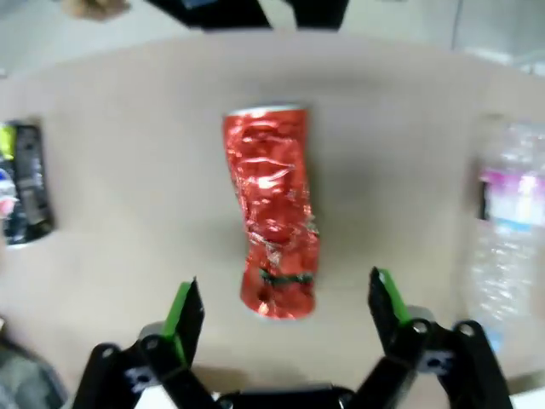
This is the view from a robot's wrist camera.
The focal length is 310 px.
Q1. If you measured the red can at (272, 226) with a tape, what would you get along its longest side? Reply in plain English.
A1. Looks like 11.0 centimeters.

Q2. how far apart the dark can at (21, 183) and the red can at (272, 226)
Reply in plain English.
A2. That's roughly 21.5 centimeters.

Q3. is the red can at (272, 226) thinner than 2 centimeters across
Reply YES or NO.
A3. NO

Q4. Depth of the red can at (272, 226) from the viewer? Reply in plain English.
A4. Close to 15.6 centimeters.

